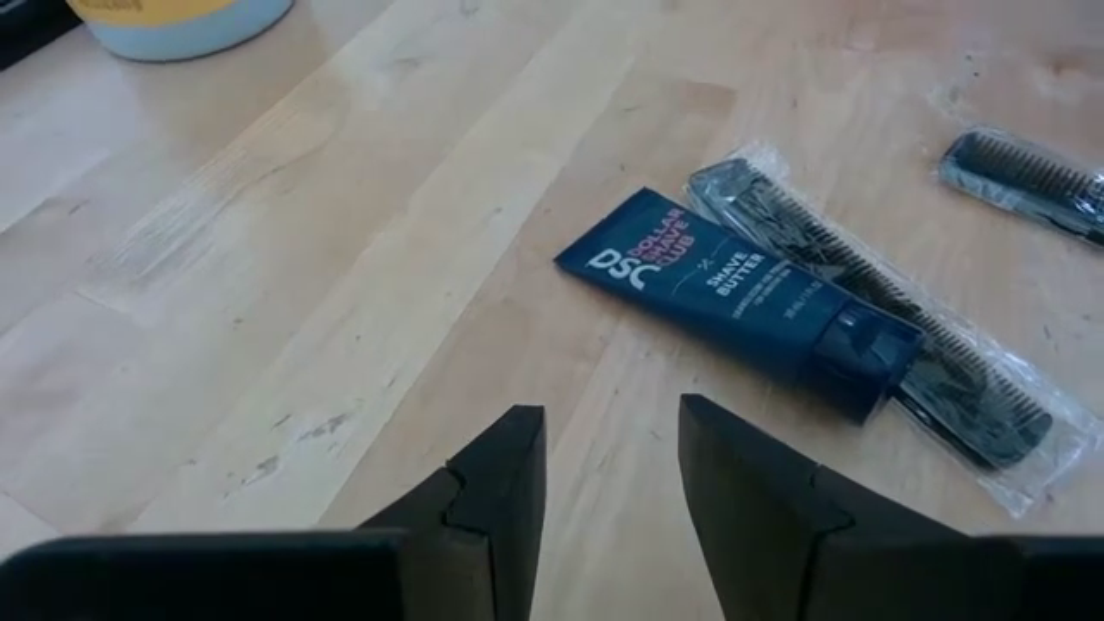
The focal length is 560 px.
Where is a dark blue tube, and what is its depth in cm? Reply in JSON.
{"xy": [658, 256], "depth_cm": 17.4}
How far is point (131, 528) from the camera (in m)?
0.148
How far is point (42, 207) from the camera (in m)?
0.223
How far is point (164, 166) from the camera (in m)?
0.231
